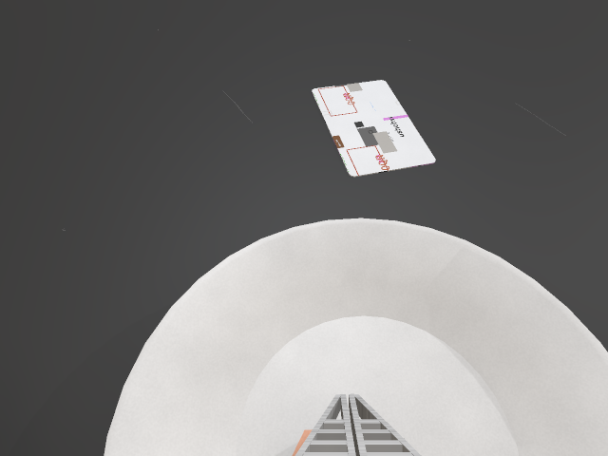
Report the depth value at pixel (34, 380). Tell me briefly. The camera sees pixel (34, 380) at a depth of 167mm.
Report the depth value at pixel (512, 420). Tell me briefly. The camera sees pixel (512, 420) at a depth of 158mm.
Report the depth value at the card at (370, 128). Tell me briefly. The camera sees the card at (370, 128) at a depth of 265mm.
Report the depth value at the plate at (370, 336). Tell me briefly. The camera sees the plate at (370, 336) at a depth of 178mm.
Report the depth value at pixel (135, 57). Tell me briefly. The camera sees pixel (135, 57) at a depth of 309mm.
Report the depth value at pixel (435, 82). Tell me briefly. The camera sees pixel (435, 82) at a depth of 300mm.
